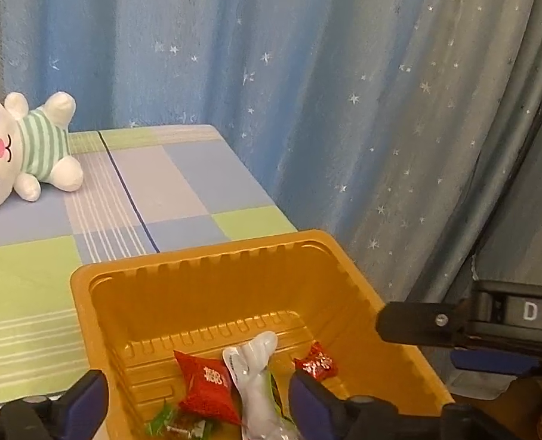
Query: depth from camera for the point at (14, 297)
Result: 32.9 cm
Query: Is the point at (251, 305) less than 20 cm out from the lens?
Result: nope
Query: Compute the depth of the point at (205, 275) in camera coordinates.
Result: 33.0 cm
Query: Now determine: the point at (109, 144) or the point at (508, 404), which is farther from the camera?
Result: the point at (508, 404)
